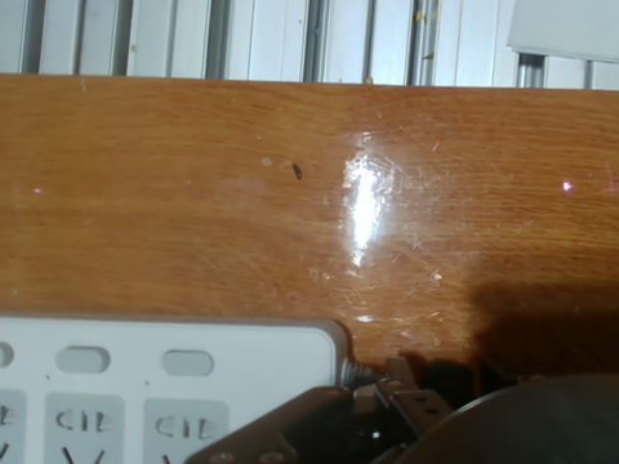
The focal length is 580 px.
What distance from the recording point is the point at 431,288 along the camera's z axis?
239 millimetres

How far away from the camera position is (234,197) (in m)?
0.258

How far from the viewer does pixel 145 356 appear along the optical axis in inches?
9.02

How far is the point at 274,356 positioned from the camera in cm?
22.0

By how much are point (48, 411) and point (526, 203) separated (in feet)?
0.682

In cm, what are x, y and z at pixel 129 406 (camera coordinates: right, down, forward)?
(-6.9, 6.7, 23.0)

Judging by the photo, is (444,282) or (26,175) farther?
(26,175)

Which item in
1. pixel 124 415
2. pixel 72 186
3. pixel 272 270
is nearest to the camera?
pixel 124 415

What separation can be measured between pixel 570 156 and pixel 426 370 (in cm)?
10.5

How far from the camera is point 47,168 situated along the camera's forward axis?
0.909ft

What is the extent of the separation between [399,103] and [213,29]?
0.092 m

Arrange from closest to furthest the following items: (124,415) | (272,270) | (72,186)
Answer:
(124,415) < (272,270) < (72,186)

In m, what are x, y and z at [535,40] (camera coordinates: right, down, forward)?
(0.093, -0.079, 0.236)

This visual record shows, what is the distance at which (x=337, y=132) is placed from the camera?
0.250 metres

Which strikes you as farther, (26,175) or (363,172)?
(26,175)

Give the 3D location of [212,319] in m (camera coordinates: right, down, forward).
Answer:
(-0.039, 0.035, 0.237)

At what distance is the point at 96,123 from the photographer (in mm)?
273

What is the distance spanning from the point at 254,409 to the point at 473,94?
15.3 centimetres

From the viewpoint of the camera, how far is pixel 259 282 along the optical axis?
0.834ft

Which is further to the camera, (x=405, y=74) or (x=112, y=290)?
(x=112, y=290)

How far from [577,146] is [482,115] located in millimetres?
39

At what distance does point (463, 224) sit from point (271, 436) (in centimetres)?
15.0

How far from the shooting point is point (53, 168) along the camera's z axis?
27.7 cm
